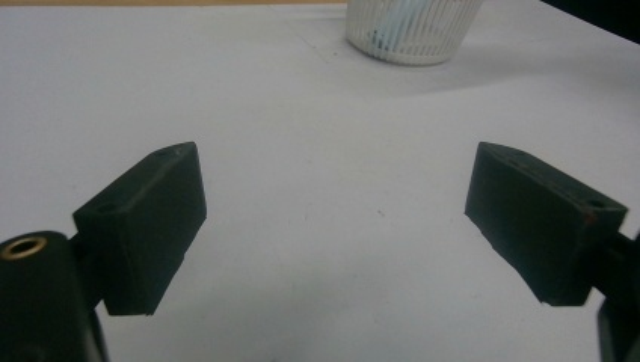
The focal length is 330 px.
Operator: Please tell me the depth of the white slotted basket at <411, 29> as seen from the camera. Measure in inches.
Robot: I'd estimate 11.8 in.
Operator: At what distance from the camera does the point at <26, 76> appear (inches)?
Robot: Maybe 8.9 in.
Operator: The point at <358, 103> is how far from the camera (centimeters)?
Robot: Around 26.7 cm.
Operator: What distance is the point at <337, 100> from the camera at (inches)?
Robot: 10.4 in.
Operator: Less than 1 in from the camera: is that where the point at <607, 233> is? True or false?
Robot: False.
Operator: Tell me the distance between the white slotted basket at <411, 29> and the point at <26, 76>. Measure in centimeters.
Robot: Around 30.5 cm, point to point.
